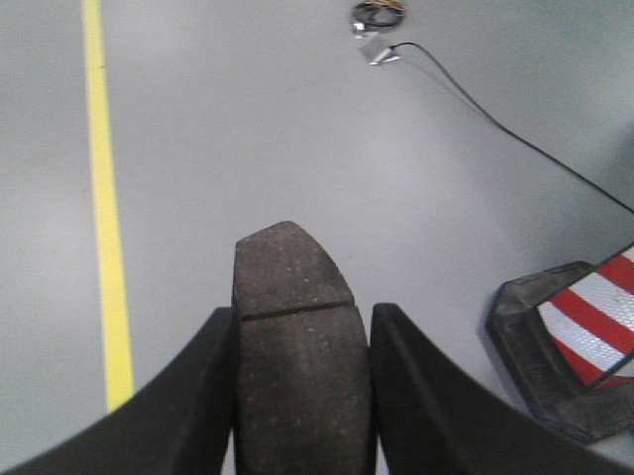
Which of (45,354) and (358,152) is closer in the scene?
(45,354)

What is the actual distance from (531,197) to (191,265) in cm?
95.7

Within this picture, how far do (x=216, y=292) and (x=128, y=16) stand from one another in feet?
3.986

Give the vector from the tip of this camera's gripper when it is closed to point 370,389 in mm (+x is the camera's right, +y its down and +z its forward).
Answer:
(17, 17, 12)

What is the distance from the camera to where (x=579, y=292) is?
95.5cm

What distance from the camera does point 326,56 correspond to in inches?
67.64

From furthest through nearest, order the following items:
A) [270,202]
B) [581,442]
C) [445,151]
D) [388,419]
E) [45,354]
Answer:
1. [445,151]
2. [270,202]
3. [45,354]
4. [581,442]
5. [388,419]

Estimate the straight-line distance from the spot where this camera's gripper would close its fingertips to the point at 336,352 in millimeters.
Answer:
11

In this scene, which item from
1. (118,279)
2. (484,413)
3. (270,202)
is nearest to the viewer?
(484,413)

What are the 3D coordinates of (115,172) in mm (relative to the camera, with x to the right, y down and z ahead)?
(-546, -125, 1395)

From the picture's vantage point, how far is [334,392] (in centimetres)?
12.3

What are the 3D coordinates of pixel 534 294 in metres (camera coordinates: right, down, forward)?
(0.523, 0.180, 1.127)

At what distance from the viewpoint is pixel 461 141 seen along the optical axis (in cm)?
150.7

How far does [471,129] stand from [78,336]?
1.244m

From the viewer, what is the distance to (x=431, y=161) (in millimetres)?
1454

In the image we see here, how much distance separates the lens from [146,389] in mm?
79

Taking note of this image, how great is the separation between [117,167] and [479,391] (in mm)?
1454

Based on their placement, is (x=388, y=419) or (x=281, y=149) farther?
(x=281, y=149)

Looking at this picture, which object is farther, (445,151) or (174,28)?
(174,28)

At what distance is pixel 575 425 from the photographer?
0.981m

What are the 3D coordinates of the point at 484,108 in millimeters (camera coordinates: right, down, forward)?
(578, -352, 1592)

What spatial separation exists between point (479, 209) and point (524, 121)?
407 millimetres

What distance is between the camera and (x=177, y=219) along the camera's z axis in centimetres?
130.8

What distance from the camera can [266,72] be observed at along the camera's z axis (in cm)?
166.3

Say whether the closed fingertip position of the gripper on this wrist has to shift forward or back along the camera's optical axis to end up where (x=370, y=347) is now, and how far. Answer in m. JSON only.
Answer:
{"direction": "forward", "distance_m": 0.019}

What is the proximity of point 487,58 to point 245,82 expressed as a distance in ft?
2.824

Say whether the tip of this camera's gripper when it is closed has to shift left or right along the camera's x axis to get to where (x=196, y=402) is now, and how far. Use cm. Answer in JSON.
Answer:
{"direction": "left", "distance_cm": 1.7}
